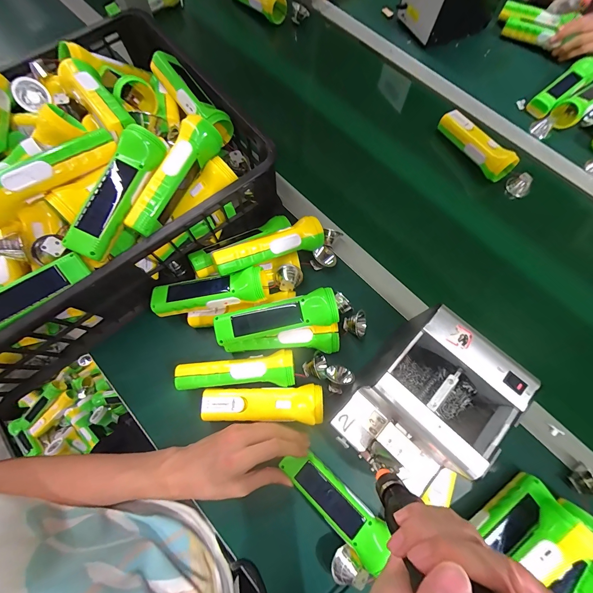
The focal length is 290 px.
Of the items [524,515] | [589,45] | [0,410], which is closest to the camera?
[524,515]

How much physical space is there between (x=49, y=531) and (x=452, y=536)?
361mm

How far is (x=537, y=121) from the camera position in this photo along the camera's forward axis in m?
0.595

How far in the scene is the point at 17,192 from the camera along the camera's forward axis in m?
0.314

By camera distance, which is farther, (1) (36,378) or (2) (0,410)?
(2) (0,410)

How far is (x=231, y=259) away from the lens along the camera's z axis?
39.4cm

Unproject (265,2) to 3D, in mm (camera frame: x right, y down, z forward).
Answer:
(-72, -681, 664)

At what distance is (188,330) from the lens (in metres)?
0.461

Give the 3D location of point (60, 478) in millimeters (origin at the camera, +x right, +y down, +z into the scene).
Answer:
(-290, 223, 351)

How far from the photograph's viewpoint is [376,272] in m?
0.481

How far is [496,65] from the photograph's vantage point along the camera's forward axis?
2.163ft

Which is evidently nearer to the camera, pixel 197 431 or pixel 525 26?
pixel 197 431

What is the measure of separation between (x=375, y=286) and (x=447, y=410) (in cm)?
21.2

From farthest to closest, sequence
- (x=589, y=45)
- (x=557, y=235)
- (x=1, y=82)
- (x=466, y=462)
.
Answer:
(x=557, y=235) > (x=589, y=45) > (x=1, y=82) > (x=466, y=462)

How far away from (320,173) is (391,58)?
65.8 centimetres

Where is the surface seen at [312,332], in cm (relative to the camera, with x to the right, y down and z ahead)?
(2.3, 5.1, 40.5)

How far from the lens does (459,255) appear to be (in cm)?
105.6

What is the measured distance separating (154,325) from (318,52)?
0.897 meters

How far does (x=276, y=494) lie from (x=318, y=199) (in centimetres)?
129.7

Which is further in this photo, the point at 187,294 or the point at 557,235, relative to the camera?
the point at 557,235

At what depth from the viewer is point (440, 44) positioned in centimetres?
66.1

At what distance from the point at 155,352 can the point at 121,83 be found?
1.251 ft

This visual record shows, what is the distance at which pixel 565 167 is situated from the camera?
59.5cm
